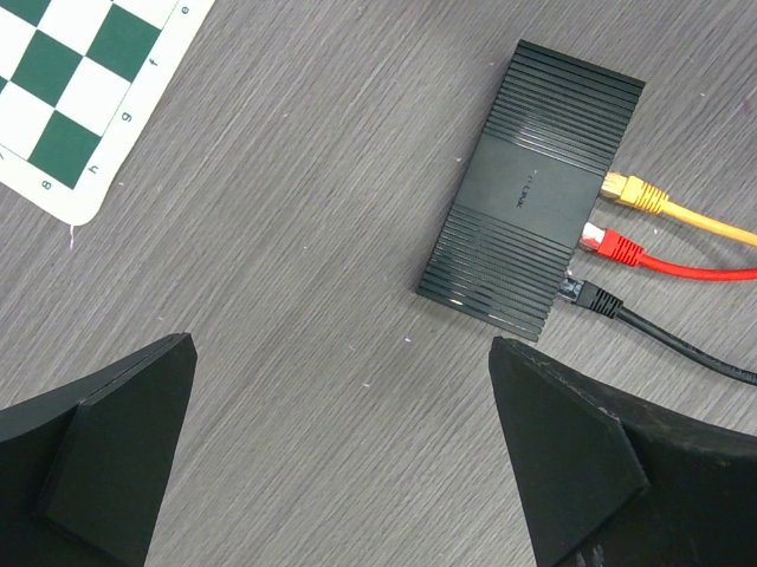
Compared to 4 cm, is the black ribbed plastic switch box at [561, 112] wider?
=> yes
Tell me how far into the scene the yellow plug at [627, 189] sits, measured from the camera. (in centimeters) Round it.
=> Roughly 26 cm from the viewpoint.
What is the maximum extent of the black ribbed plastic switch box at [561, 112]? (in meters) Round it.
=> close to 0.14 m
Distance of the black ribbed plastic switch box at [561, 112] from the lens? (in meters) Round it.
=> 0.25 m from the camera.
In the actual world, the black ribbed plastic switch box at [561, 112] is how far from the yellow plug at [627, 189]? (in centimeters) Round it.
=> Looks like 5 cm.
